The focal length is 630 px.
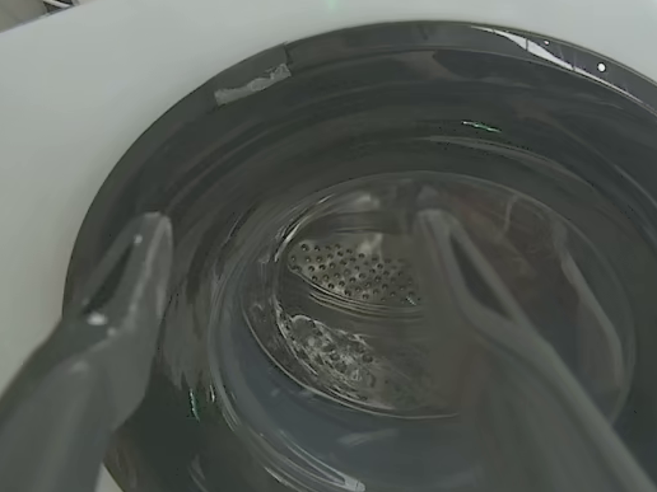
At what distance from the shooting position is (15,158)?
1.506ft

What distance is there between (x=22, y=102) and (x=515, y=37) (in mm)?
339

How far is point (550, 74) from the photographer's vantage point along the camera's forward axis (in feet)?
1.107

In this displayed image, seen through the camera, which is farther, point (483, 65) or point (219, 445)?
point (219, 445)

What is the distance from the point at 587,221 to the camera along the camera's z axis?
393 mm

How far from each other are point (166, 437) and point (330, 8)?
345 millimetres

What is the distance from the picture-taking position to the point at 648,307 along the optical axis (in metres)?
0.415

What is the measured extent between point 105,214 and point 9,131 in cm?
10.0

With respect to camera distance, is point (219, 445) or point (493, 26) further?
point (219, 445)

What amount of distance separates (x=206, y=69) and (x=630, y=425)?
15.18 inches

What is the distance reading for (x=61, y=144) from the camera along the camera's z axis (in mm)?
447

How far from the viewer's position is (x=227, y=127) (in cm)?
39.4

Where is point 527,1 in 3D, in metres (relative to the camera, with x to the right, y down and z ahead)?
(0.114, -0.140, 0.352)

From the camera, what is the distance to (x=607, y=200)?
37.8 cm

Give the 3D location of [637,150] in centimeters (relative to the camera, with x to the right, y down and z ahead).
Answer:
(17.1, -5.4, 35.1)

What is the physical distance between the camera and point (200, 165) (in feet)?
1.353

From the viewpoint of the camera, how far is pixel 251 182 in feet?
1.351

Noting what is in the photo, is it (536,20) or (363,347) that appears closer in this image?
(536,20)

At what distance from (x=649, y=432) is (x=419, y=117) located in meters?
0.286

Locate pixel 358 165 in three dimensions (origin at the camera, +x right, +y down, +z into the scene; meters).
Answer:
(0.018, -0.051, 0.392)

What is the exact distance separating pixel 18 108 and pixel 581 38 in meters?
0.381
